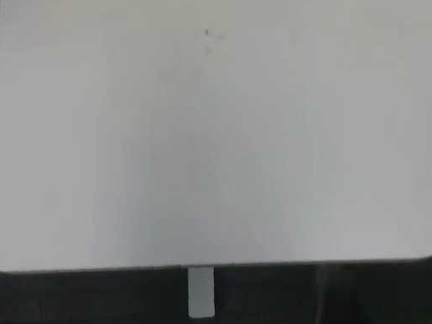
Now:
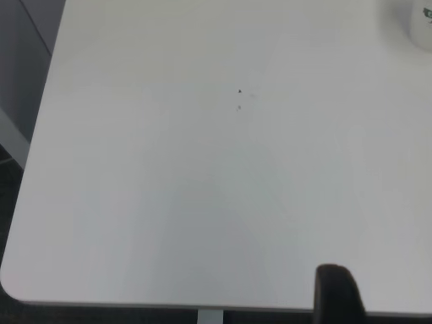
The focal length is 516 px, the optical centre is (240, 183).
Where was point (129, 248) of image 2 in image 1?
[110, 211]
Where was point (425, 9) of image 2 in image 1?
out of view
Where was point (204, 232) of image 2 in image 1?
[186, 190]
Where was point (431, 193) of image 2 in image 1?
[417, 134]
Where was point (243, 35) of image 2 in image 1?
out of view
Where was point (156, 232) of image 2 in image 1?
[137, 193]
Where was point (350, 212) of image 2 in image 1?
[335, 160]
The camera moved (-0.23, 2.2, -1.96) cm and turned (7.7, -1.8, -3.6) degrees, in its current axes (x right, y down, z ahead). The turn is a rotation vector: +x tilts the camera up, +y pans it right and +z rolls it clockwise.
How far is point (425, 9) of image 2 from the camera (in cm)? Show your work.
Same point in image 1: out of view, so can't triangulate
Depth by eye: about 53.7 cm
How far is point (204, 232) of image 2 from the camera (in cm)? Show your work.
Same point in image 1: (186, 190)
Lens distortion: small
Corrected for the turn = (186, 190) rotated by (-7.7, 1.8, 3.6) degrees = (199, 257)
Shift in y = 257 - 232 = 25 px
Pixels from centre = 257 - 183 = 74 px
Depth = (focal length * move down - pixels from centre * move ahead) / shift = (516 * 2.2 - 74 * (-1.96)) / 25 = (1135.2 - (-145.04)) / 25 = 1280.24 / 25 = 51.2 cm
